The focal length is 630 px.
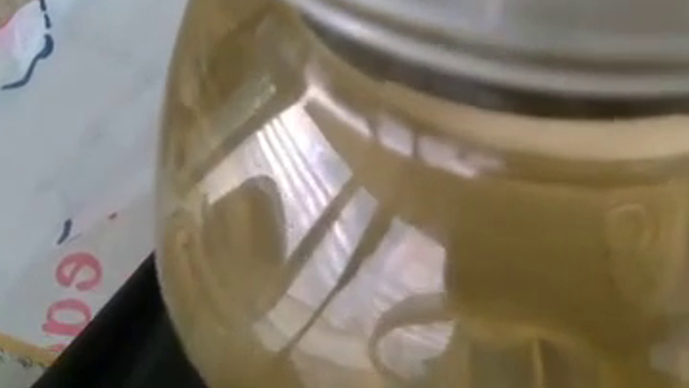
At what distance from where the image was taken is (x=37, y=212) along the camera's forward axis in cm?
17.2

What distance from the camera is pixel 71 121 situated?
0.181 metres

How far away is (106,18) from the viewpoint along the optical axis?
190 mm

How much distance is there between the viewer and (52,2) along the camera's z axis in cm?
18.6

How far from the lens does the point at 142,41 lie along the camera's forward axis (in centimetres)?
19.2

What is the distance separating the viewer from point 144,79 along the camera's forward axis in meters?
0.189

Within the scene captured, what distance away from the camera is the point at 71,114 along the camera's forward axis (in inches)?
7.12

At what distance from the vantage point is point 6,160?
0.559ft
